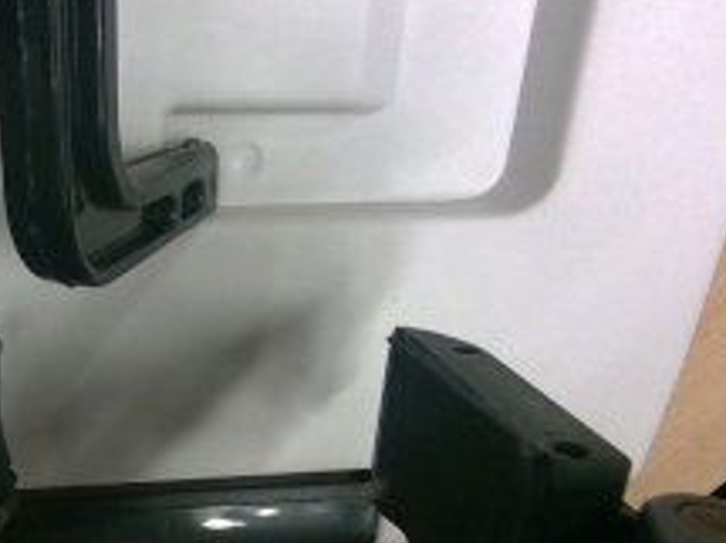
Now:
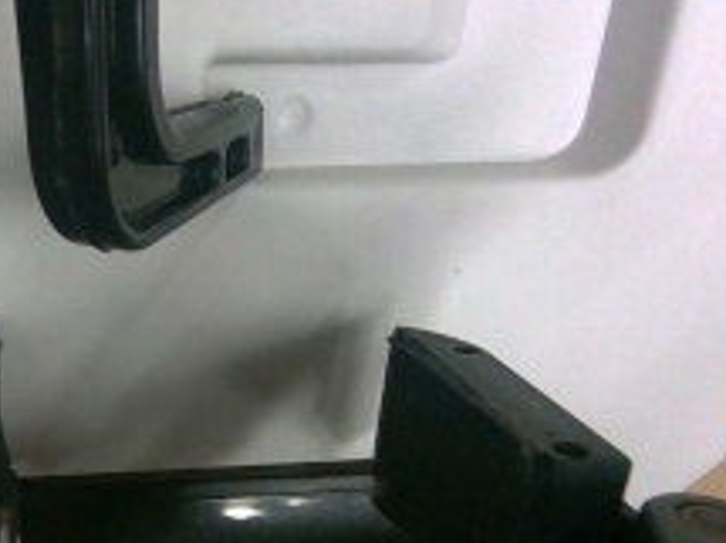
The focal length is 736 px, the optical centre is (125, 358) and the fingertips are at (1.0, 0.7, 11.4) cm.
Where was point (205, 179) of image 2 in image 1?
[163, 220]
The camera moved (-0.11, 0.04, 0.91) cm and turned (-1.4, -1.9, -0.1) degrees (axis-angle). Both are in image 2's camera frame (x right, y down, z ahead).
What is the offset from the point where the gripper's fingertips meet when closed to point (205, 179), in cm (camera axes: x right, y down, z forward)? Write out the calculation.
Same point in image 1: (163, 220)
Lens distortion: small
With the camera's turn undone = (163, 220) rotated by (1.4, 1.9, 0.1) degrees = (188, 201)
Disparity in y = 201 − 179 = 22 px
Pixels from centre = 201 − 358 = -157 px
Depth = (focal length × move down − pixels from centre × move ahead) ÷ disparity = (736 × 0.04 − (-157) × 0.91) ÷ 22 = (29.44 − (-142.87)) ÷ 22 = 172.31 ÷ 22 = 7.8 cm
Right of the camera = (x − centre x) × depth ÷ focal length = (205 − 125) × 7.8 ÷ 736 = 0.8 cm
Down from the camera = (y − centre y) × depth ÷ focal length = (179 − 358) × 7.8 ÷ 736 = -1.9 cm
Offset = (right, down, depth) − fingertips = (0.8, -1.9, 7.8) − (1.0, 0.7, 11.4) = (-0.2, -2.6, -3.6) cm
Would closing now pinch that exact spot? no
